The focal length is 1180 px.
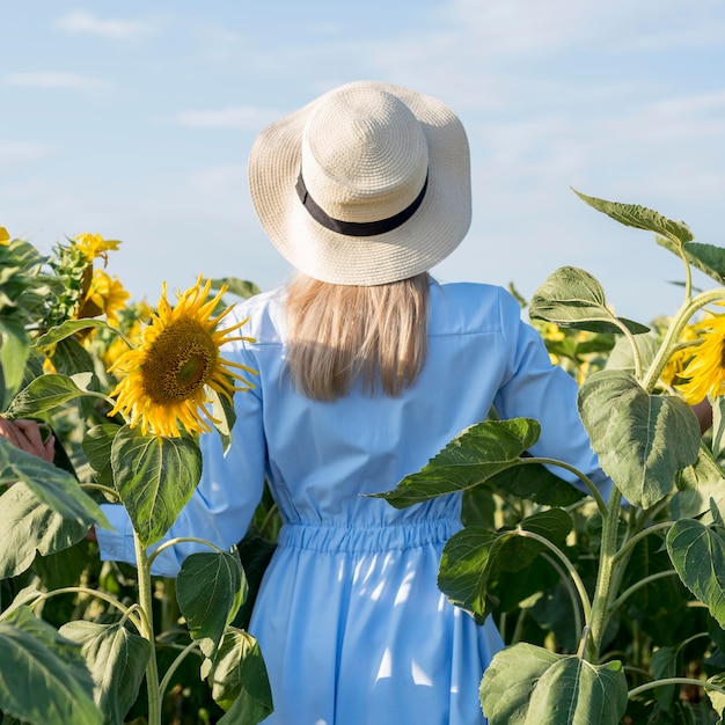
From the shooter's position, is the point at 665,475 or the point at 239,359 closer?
the point at 665,475

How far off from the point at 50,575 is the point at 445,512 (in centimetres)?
79

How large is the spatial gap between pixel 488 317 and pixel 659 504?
1.64 ft

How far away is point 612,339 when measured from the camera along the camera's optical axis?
3.10 metres

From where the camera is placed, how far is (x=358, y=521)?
6.48 ft

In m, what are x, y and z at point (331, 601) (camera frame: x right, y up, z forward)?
(-0.05, -0.39, 1.96)

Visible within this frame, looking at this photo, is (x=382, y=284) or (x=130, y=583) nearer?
(x=382, y=284)

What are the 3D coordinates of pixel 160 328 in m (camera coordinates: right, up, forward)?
(-0.27, 0.05, 1.58)

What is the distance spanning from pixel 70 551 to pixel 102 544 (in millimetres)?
484

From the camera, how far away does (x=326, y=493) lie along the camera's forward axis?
6.39 feet

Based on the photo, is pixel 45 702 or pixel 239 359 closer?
pixel 45 702

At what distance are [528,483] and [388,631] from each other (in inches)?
15.8

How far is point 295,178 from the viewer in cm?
203

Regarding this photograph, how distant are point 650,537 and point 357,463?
37.2 inches

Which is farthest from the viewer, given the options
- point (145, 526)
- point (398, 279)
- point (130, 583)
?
point (130, 583)

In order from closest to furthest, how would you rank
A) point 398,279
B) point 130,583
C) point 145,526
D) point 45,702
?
point 45,702 < point 145,526 < point 398,279 < point 130,583

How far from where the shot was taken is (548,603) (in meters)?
2.92

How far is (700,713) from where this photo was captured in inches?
99.3

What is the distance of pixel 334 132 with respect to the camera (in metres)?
1.89

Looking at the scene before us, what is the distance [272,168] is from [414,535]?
67 centimetres

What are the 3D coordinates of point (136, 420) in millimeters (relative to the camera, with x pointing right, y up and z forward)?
(-310, -80, 1622)

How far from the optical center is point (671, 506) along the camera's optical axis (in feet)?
6.07

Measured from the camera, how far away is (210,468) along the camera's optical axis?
6.24 feet
